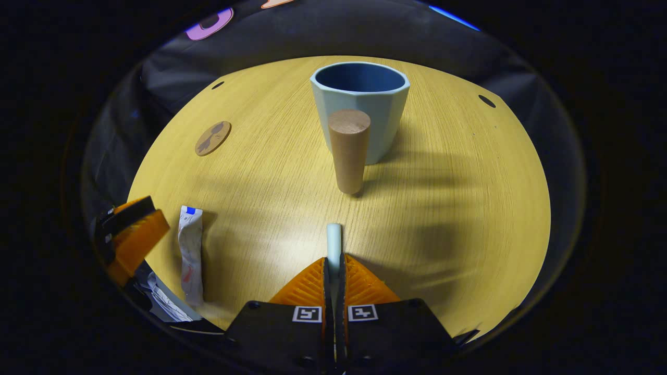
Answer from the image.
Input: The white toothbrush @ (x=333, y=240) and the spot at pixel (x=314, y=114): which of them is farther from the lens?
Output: The spot at pixel (x=314, y=114)
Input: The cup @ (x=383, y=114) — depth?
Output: 10.5 cm
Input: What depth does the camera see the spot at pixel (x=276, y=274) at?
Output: 14.2 cm
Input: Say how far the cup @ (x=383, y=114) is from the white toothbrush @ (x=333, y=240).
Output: 12.5 cm
